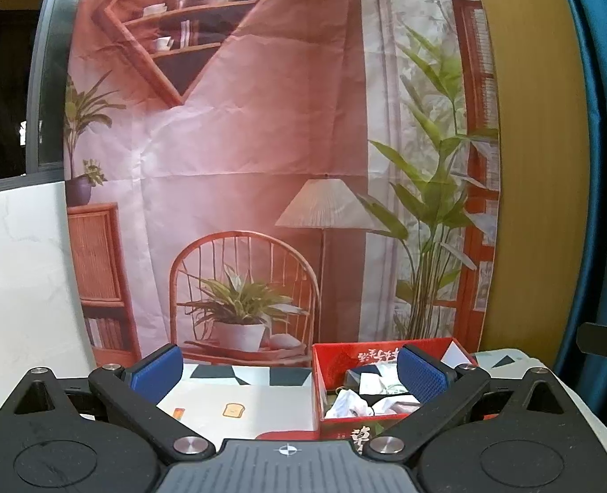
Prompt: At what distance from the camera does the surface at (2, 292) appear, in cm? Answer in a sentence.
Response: The surface at (2, 292) is at a depth of 69.7 centimetres.

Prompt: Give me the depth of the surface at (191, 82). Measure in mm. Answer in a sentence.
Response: The distance between the lens and the surface at (191, 82) is 698 millimetres.

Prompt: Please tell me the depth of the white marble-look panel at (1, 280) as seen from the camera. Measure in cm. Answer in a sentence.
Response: The camera is separated from the white marble-look panel at (1, 280) by 69.8 centimetres.

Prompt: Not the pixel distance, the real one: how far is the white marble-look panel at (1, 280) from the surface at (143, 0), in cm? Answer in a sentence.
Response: Going straight from the white marble-look panel at (1, 280) to the surface at (143, 0) covers 91.5 centimetres.

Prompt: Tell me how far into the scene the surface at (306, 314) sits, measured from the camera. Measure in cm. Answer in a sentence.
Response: The range from the camera to the surface at (306, 314) is 84.6 centimetres.

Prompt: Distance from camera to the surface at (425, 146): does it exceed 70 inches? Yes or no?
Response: No.

